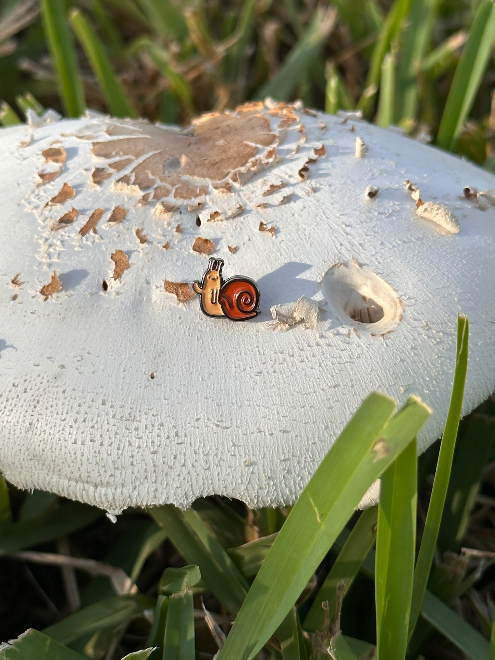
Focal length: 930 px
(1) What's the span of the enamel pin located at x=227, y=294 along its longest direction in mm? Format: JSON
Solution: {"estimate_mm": 15}
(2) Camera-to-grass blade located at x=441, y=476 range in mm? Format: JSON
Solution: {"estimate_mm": 195}
